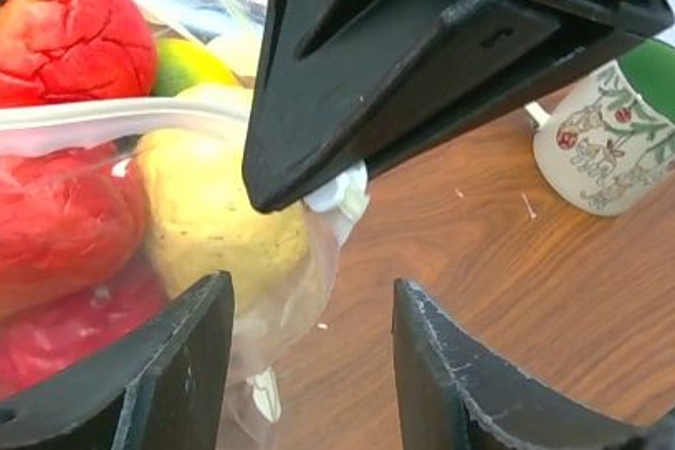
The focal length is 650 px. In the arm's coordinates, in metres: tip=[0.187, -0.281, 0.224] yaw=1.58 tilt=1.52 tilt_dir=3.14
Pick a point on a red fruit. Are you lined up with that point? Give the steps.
Red fruit: at (35, 344)
Where the gripper would land if lowered vertically: (310, 300)
Gap right in the picture ≈ -0.067 m
Gap up in the picture ≈ 0.019 m, after correcting for the viewing angle (in raw pixels, the point is below the landing spot)
Picture right, in the arm's axes = (cos(yaw), sin(yaw)) = (cos(1.58), sin(1.58)) = (-0.009, 1.000)
Picture up, in the arm's axes = (-sin(yaw), cos(yaw)) = (-1.000, -0.009)
Move = gap right × picture right + gap up × picture up = -0.067 × (-0.009, 1.000) + 0.019 × (-1.000, -0.009) = (-0.018, -0.067) m
Target = tip + move = (0.187, -0.281) + (-0.018, -0.067) = (0.169, -0.348) m
Length of the move = √((-0.018)² + (-0.067)²) = 0.069 m
Lined up (within 0.02 m)? 0.069 ≥ 0.02, so no
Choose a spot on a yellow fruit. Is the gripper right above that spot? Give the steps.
Yellow fruit: at (205, 230)
Where the gripper would land if lowered vertically: (310, 300)
Gap right in the picture ≈ -0.022 m
Gap up in the picture ≈ 0.051 m
Picture right, in the arm's axes = (cos(yaw), sin(yaw)) = (cos(1.58), sin(1.58)) = (-0.009, 1.000)
Picture up, in the arm's axes = (-sin(yaw), cos(yaw)) = (-1.000, -0.009)
Move = gap right × picture right + gap up × picture up = -0.022 × (-0.009, 1.000) + 0.051 × (-1.000, -0.009) = (-0.051, -0.022) m
Target = tip + move = (0.187, -0.281) + (-0.051, -0.022) = (0.136, -0.303) m
Length of the move = √((-0.051)² + (-0.022)²) = 0.056 m
Lined up (within 0.02 m)? 0.056 ≥ 0.02, so no
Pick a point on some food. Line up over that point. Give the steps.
Food: at (43, 30)
Where the gripper would land if lowered vertically: (310, 300)
Gap right in the picture ≈ -0.084 m
Gap up in the picture ≈ 0.093 m
Picture right, in the arm's axes = (cos(yaw), sin(yaw)) = (cos(1.58), sin(1.58)) = (-0.009, 1.000)
Picture up, in the arm's axes = (-sin(yaw), cos(yaw)) = (-1.000, -0.009)
Move = gap right × picture right + gap up × picture up = -0.084 × (-0.009, 1.000) + 0.093 × (-1.000, -0.009) = (-0.092, -0.085) m
Target = tip + move = (0.187, -0.281) + (-0.092, -0.085) = (0.095, -0.366) m
Length of the move = √((-0.092)² + (-0.085)²) = 0.125 m
Lined up already (within 0.02 m)? 0.125 ≥ 0.02, so no
